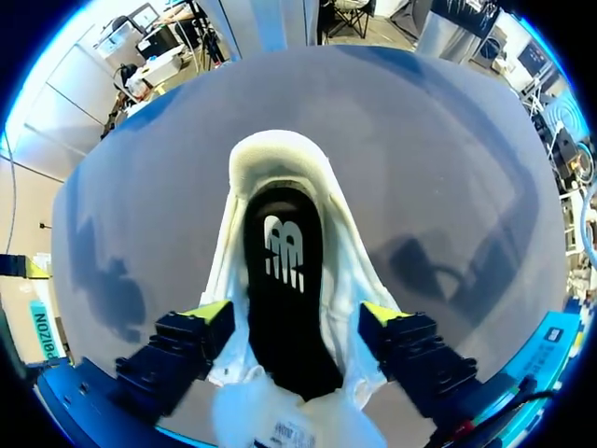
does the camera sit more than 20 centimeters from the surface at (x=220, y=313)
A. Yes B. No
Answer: B
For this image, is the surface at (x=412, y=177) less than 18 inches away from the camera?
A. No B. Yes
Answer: B
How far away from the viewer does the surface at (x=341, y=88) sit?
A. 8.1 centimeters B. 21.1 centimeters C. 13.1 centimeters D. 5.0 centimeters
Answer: B
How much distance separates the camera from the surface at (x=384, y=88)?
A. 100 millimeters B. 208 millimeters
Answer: B
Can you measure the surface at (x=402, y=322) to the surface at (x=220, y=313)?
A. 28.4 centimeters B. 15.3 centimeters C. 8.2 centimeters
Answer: C
